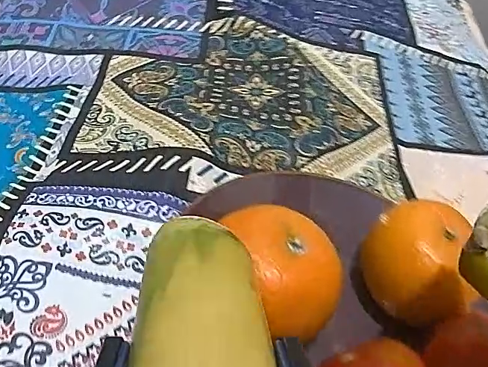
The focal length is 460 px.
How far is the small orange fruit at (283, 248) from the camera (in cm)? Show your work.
True size ≈ 5.7 cm
Endpoints: (264, 205), (320, 329)
Size in the image = sqrt((320 - 264)^2 + (329 - 205)^2) = 136 px
Distance from the camera = focal length * true size / size in the image = 460 * 5.7 / 136 = 19.3 cm
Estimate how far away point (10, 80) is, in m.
0.330
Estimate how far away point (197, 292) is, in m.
0.116
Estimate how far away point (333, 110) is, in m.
0.333
